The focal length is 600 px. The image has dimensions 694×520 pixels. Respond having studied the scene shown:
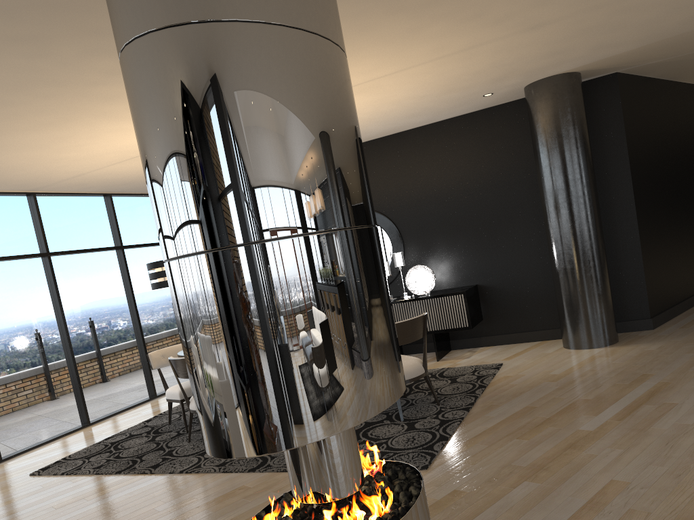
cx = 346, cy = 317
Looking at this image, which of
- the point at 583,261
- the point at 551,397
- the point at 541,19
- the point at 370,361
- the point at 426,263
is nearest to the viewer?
the point at 370,361

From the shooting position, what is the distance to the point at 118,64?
11.5 ft

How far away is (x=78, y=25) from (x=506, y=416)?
366 centimetres

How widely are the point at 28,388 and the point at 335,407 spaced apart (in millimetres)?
5774

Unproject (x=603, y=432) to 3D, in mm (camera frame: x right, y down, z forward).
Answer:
(1623, 733, 3786)

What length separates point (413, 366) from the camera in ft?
16.3

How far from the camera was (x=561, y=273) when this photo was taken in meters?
6.14

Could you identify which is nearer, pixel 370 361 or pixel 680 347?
pixel 370 361

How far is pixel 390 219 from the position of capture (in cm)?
746

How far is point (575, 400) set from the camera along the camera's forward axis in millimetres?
4544

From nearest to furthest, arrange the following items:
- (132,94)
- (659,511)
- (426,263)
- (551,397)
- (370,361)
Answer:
(132,94)
(370,361)
(659,511)
(551,397)
(426,263)

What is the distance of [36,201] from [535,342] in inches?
232

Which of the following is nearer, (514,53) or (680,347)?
(514,53)

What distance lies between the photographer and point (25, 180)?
19.8 feet

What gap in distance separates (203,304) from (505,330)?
19.4ft

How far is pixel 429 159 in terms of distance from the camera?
23.4 feet

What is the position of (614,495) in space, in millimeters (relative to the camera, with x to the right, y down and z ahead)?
(1319, 879, 2951)

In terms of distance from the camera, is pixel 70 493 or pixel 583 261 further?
pixel 583 261

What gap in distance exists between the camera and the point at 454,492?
10.9ft

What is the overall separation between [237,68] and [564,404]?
3.71 meters

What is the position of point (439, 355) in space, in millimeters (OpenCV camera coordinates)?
(1076, 441, 6959)

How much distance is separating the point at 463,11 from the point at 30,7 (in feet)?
7.92

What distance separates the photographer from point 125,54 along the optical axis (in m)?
1.65
